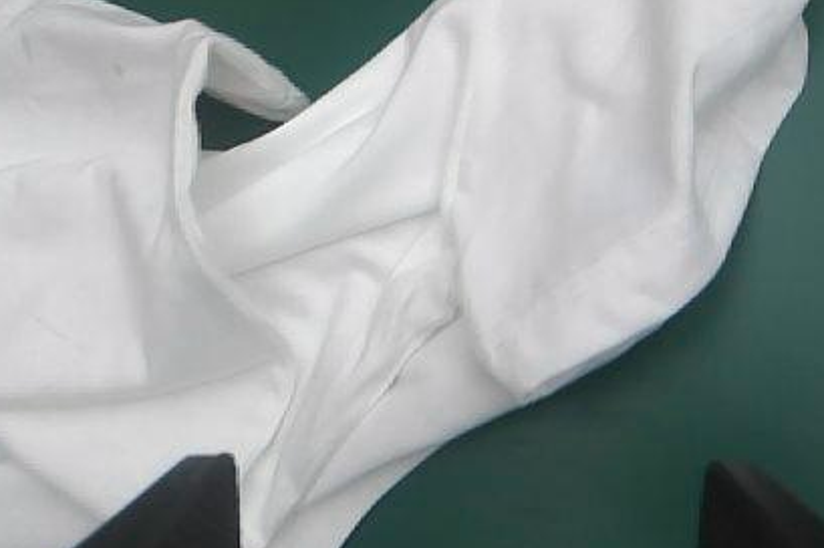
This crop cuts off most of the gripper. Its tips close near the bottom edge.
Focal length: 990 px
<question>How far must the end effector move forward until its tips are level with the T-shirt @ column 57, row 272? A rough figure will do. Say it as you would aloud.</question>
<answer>Two hundred fourteen millimetres</answer>
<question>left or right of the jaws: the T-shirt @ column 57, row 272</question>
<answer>Left</answer>
